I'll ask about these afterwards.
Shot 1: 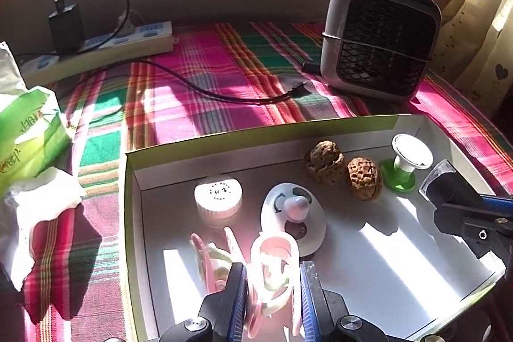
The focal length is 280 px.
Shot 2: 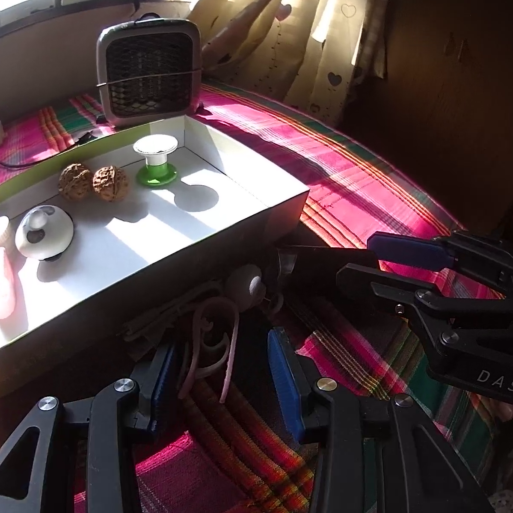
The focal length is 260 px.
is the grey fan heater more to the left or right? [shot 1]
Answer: right
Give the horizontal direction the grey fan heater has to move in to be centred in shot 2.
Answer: right
